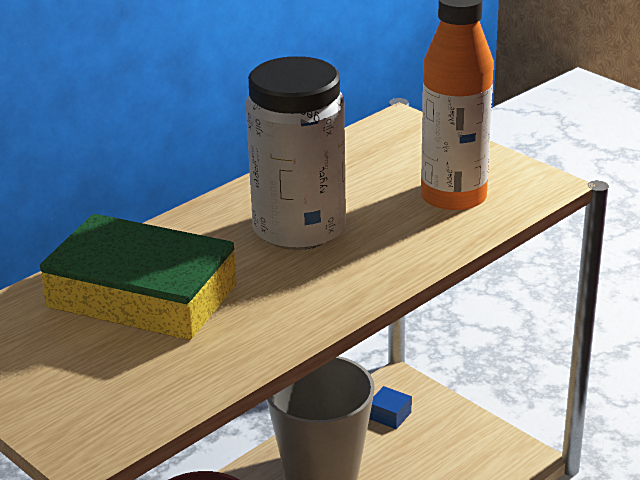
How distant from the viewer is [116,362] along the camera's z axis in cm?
83.7

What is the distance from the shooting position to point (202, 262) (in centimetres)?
86.8

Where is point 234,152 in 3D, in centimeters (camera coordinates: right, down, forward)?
(-10.4, -10.7, 166.0)

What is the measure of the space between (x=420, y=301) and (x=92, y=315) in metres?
0.215

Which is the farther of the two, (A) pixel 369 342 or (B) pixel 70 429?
(A) pixel 369 342

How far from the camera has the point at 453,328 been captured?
4.373 ft

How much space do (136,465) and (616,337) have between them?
0.678 meters

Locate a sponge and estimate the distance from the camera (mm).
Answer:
[139,275], 857 mm

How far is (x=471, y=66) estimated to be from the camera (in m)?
0.926

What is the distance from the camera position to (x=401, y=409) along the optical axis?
1.184m

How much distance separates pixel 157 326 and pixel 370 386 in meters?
0.285

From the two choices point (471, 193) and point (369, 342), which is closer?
point (471, 193)

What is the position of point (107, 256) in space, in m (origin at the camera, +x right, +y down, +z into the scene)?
(-0.137, 0.011, 0.877)

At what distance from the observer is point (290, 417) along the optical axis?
1.062 meters

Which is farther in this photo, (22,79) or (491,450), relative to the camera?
(22,79)

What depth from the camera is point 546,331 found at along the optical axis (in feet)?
4.348

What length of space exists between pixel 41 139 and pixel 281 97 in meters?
0.639

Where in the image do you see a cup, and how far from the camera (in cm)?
[323, 439], 106.9 cm

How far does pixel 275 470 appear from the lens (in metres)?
1.146
